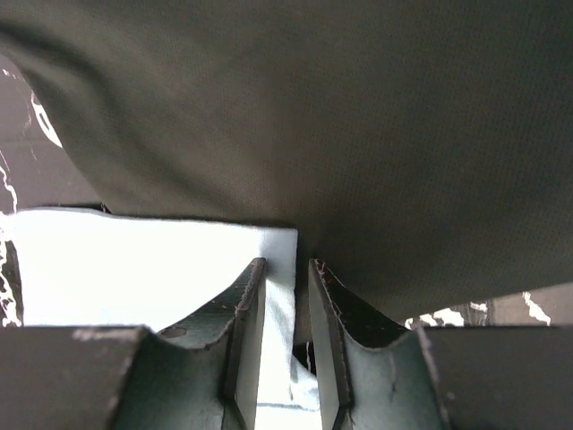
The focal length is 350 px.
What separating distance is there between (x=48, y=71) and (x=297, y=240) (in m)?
0.134

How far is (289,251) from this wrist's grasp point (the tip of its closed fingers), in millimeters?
6

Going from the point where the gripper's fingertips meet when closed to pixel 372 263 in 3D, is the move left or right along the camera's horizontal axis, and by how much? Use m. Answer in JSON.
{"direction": "right", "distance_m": 0.035}

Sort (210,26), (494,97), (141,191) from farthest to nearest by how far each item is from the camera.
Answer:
(141,191), (210,26), (494,97)

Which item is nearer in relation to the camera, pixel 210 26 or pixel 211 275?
pixel 210 26

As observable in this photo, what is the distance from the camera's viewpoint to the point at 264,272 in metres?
0.141

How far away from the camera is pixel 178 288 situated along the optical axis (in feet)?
0.592

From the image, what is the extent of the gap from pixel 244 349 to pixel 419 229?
0.263 ft

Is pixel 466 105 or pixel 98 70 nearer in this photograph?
pixel 466 105

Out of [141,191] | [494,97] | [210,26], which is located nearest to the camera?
[494,97]

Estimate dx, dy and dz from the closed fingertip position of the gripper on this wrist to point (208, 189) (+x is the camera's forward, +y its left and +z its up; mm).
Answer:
(6, 34, 32)

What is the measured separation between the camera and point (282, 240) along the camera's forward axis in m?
0.150

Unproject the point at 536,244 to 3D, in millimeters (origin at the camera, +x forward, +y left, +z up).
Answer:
(120, -85, -9)

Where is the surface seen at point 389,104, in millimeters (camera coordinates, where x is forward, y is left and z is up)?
(122, -35, 40)

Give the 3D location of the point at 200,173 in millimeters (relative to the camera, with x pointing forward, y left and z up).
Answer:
(153, 39, 20)

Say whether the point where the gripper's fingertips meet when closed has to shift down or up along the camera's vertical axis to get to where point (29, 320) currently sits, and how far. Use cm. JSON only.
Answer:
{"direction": "down", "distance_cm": 5.0}

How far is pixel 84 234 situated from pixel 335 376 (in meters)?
0.175

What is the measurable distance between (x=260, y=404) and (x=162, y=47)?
18.0cm

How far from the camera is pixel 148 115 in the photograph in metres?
0.151

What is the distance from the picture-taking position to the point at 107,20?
14.2 cm

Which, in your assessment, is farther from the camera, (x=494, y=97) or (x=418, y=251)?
(x=418, y=251)

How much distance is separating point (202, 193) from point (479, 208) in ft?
0.365

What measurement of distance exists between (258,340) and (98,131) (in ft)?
0.394

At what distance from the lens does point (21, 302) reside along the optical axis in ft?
0.813

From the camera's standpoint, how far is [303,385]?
6.84 inches

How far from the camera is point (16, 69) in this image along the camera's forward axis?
0.601 feet

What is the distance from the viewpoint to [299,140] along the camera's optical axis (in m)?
0.135
